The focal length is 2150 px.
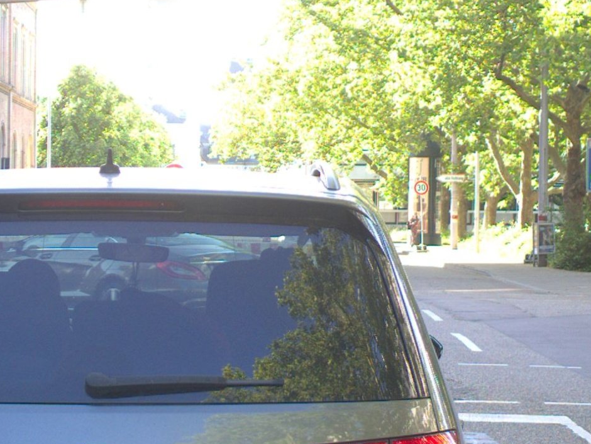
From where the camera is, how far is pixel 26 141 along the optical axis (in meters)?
78.4

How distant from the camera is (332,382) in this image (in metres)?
4.48

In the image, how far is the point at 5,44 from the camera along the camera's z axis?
71.6 meters

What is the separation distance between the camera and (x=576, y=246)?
62432 mm

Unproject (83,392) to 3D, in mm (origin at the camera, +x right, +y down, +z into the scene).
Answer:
(-442, 352, 4477)

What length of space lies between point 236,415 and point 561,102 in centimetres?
5858

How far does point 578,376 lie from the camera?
20254 mm

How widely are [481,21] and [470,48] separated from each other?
486 centimetres

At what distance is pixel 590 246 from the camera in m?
60.2

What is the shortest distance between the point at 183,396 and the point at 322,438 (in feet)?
1.07

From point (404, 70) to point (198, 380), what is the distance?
7449cm

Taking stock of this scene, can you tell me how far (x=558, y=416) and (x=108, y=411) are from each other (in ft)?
39.9

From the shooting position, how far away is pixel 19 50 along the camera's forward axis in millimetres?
75730

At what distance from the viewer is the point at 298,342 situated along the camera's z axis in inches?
178

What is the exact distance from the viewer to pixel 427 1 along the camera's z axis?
213 feet

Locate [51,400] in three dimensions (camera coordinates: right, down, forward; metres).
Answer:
(-0.50, 0.37, 4.44)

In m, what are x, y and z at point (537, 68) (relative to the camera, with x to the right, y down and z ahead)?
(7.36, -4.61, 65.75)
